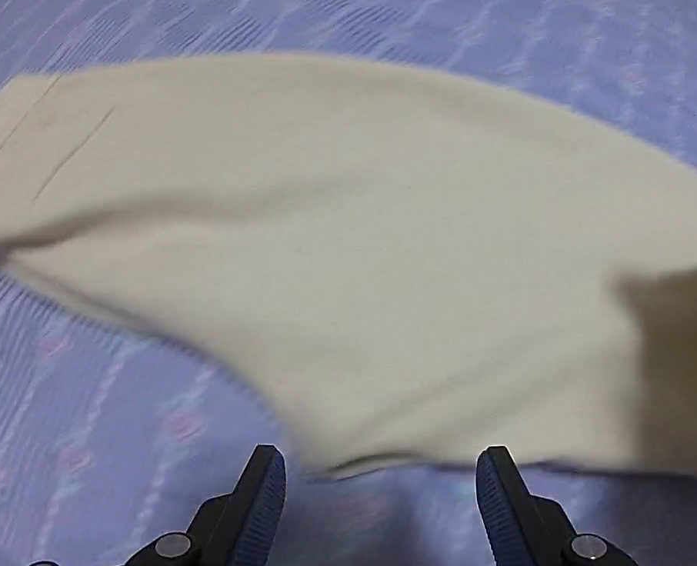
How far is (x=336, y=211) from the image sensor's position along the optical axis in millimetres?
243

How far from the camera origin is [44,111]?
0.968ft

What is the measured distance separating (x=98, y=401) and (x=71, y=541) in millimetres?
73

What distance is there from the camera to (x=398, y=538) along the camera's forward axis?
7.26 inches

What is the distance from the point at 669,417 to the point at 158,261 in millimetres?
282

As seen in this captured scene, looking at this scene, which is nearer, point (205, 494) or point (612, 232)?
point (205, 494)

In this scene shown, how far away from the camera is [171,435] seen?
203 mm

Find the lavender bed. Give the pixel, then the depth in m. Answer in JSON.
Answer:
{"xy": [0, 431], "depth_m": 0.197}

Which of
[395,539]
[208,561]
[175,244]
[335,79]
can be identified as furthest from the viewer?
[335,79]

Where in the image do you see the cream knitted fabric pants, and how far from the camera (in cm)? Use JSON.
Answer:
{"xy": [325, 247], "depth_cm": 23.1}

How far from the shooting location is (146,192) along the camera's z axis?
0.835 feet

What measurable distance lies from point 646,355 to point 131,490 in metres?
0.274

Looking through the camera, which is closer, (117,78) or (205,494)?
(205,494)

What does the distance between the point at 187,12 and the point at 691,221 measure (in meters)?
0.446

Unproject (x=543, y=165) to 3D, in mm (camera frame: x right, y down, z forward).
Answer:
(120, -76, 272)

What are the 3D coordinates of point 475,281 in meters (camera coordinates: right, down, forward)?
(0.062, -0.001, 0.228)

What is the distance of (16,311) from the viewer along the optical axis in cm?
22.9

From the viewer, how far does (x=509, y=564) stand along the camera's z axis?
0.261 ft

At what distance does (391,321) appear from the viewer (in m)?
0.208
